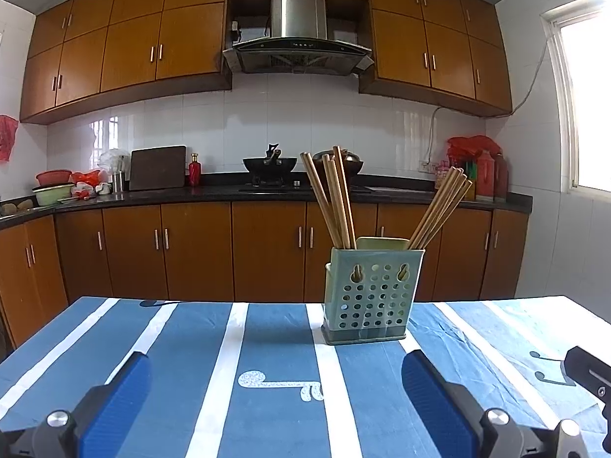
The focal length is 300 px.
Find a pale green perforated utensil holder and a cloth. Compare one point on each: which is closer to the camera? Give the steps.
Pale green perforated utensil holder: pixel (371, 281), depth ≈ 39.9 cm
Cloth: pixel (275, 453), depth ≈ 24.4 cm
Comparison: 24.4 < 39.9
Closer to the camera: cloth
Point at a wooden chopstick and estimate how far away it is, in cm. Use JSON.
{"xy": [324, 204], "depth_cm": 35.5}
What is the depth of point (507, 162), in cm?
168.5
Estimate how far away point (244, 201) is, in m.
1.506
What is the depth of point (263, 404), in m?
0.309
